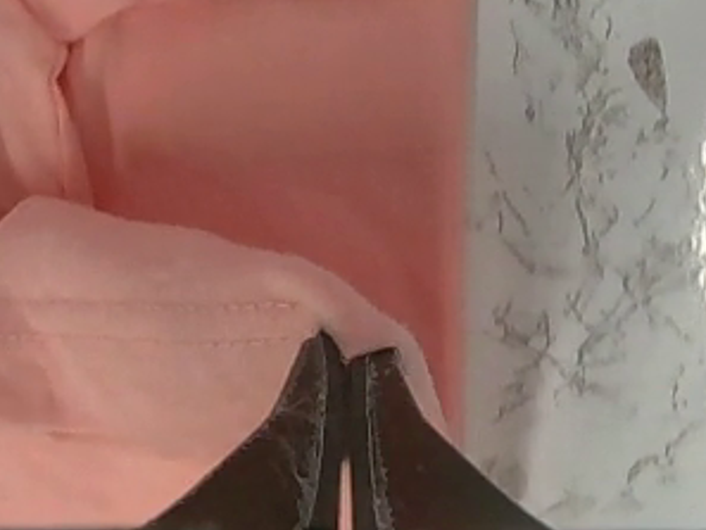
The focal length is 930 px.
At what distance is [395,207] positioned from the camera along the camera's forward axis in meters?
0.213

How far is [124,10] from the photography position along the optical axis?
0.210 m

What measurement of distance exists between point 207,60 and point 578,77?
8.3 centimetres

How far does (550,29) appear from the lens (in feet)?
0.656

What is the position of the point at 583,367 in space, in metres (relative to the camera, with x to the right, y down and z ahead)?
(0.055, 0.024, 0.221)

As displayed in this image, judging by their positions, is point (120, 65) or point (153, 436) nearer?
point (153, 436)

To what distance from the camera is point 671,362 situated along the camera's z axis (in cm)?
21.5

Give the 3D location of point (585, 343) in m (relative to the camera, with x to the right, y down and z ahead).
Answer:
(0.055, 0.018, 0.219)

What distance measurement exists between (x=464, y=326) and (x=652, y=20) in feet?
0.269

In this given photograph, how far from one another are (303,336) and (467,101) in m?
0.077

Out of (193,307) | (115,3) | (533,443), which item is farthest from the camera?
(533,443)

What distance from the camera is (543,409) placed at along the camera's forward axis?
0.227 metres

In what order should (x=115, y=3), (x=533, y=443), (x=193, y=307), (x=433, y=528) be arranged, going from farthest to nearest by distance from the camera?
(x=533, y=443)
(x=115, y=3)
(x=193, y=307)
(x=433, y=528)

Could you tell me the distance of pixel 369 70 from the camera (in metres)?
0.206

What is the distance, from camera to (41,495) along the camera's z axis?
0.684ft

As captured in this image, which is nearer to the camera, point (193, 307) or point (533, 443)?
point (193, 307)

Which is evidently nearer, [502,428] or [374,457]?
[374,457]

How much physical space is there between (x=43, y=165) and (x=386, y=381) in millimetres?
130

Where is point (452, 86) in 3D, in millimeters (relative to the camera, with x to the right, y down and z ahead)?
(22, -40, 206)

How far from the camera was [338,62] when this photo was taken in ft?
0.676

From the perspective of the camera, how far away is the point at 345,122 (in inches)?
8.25

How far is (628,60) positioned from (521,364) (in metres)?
0.075

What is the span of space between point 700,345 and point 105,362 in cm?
13.1
